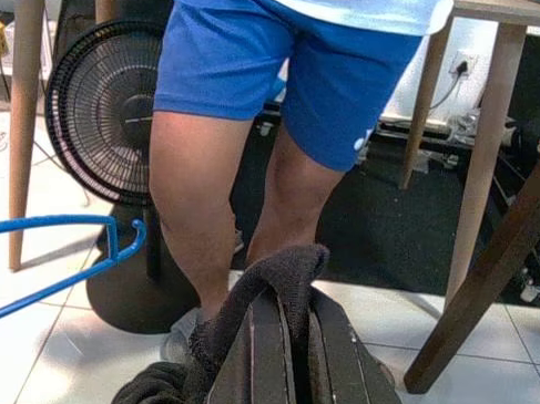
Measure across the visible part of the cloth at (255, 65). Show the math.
True span: about 29.5 cm
Edge pixels: (165, 38), (385, 106)
Apparent span = sqrt((385 - 165)^2 + (106 - 38)^2) = 230 px
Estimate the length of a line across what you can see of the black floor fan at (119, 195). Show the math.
True span: about 59.3 cm
Edge pixels: (98, 25), (136, 332)
Apparent span = sqrt((136 - 98)^2 + (332 - 25)^2) = 309 px
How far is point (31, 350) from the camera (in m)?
0.91
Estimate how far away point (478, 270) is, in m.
0.72
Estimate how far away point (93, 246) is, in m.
1.14
